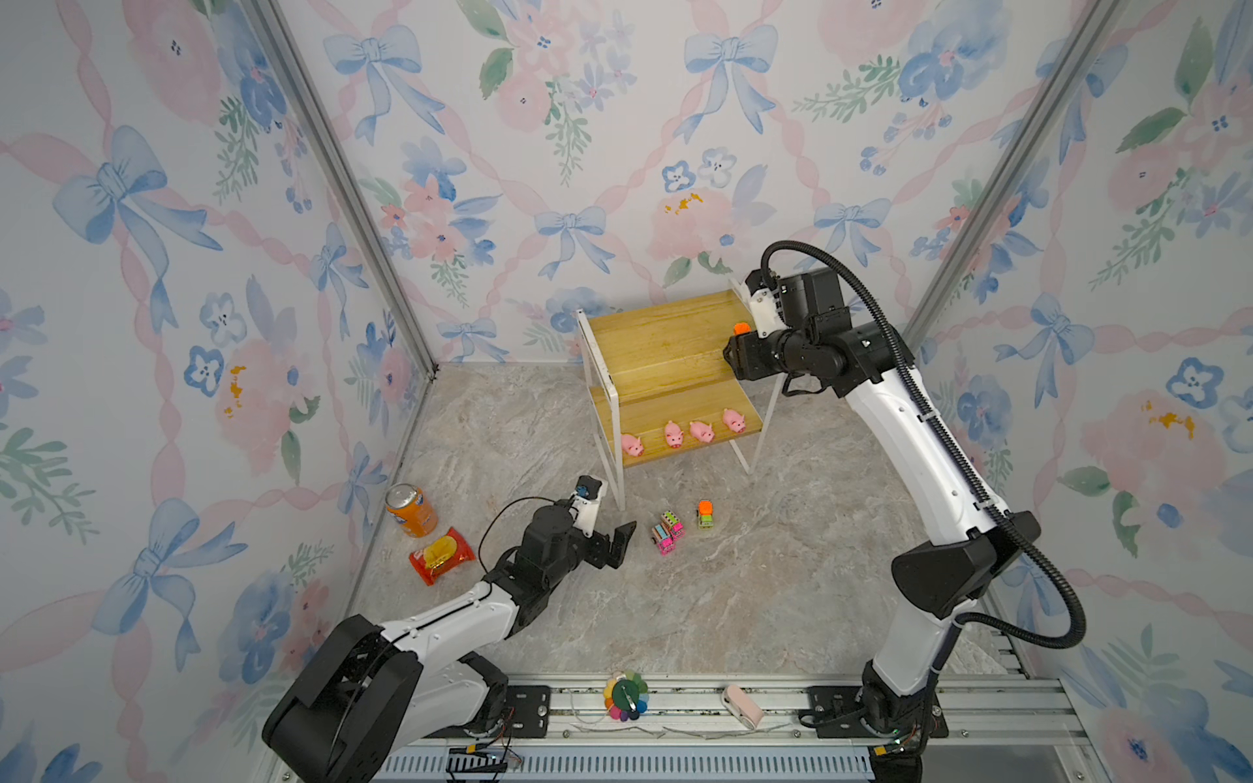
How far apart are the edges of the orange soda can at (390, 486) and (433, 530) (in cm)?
11.6
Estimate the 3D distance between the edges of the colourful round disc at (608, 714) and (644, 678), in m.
0.074
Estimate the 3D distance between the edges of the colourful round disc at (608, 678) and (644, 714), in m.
0.074
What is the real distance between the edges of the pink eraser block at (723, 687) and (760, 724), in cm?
7.4
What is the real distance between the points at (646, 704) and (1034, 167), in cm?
110.6
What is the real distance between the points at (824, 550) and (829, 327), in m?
0.527
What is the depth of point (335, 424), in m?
0.887
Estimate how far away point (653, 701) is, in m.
0.769
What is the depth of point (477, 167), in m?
0.892
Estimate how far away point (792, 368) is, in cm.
62.4
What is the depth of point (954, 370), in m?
1.039
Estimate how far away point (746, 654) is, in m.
0.812
